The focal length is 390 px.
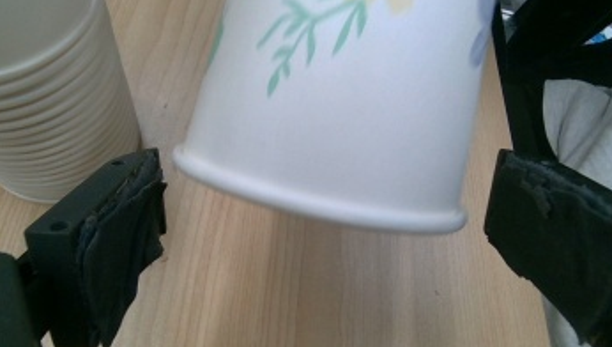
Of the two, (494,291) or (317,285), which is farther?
(494,291)

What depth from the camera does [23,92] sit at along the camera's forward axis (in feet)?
0.359

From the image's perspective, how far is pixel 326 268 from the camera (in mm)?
197

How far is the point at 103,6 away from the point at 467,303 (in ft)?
0.704

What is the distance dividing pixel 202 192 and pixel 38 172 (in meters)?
0.074

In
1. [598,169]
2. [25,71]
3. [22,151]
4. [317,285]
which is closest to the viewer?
[25,71]

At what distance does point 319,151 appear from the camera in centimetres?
6.7

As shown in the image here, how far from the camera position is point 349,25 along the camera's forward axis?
0.065 meters

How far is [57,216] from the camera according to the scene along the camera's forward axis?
0.064 meters

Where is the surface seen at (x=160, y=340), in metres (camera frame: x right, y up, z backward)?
(-0.064, -0.073, -0.166)

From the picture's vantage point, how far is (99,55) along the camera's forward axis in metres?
0.128

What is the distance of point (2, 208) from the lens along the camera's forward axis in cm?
17.1

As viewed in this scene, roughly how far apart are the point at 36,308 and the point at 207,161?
0.123 feet

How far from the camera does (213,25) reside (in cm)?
24.4

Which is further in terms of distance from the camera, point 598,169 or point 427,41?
point 598,169

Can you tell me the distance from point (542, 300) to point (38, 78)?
0.262 m

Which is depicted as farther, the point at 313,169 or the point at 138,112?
the point at 138,112

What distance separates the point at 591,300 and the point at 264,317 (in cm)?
13.9

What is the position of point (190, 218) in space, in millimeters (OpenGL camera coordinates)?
(-58, -22, -190)

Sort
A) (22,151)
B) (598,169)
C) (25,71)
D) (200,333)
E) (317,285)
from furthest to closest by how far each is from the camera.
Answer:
(598,169), (317,285), (200,333), (22,151), (25,71)

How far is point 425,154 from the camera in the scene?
0.233 ft

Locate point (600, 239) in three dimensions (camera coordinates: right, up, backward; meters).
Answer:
(0.048, -0.011, -0.065)

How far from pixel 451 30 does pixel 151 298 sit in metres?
0.163
